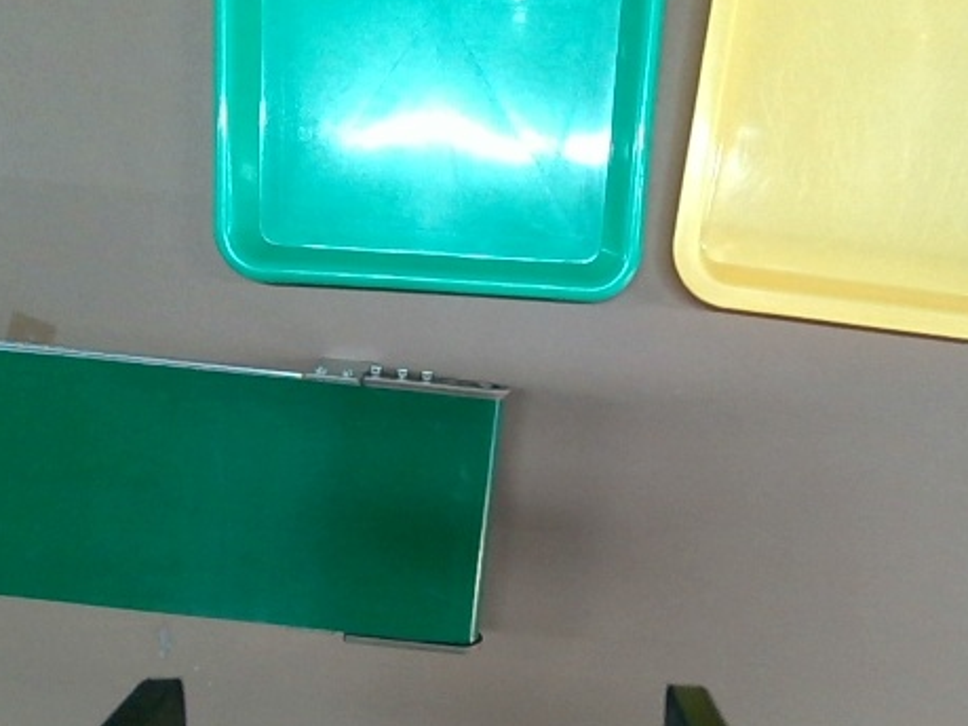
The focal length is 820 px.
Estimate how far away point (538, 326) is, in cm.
51.5
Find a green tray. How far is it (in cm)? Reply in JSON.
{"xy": [441, 62], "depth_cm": 48.4}
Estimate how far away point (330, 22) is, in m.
0.480
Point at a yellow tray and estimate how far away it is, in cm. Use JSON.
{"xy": [924, 125], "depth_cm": 48.5}
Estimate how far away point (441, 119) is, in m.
0.490
